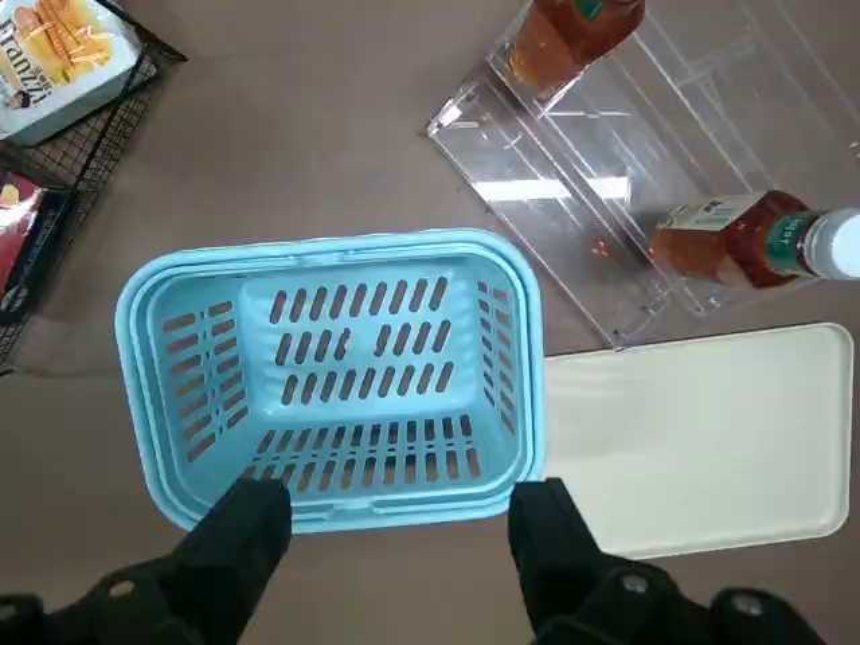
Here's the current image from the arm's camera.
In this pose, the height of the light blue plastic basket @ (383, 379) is 18.0 cm.
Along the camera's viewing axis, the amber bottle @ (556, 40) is 33.9 cm out.
